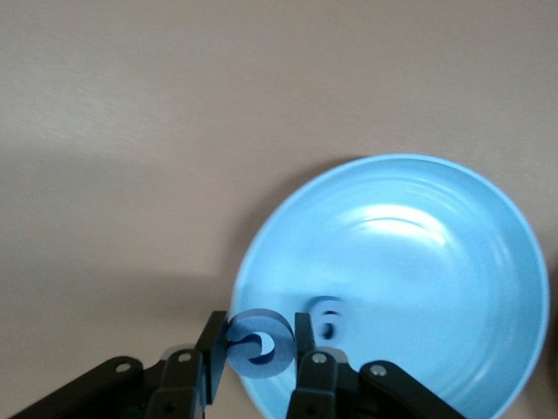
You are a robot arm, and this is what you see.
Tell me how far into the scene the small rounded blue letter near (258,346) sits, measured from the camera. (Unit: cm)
Somewhere near 13.9 cm.
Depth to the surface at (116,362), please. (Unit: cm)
11.0 cm from the camera.
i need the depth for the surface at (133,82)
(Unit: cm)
About 18.6 cm.
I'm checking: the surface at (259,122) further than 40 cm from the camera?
no
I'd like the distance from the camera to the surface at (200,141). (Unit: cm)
The depth is 19.0 cm.
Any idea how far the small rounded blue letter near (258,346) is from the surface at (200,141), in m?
Roughly 0.114 m.
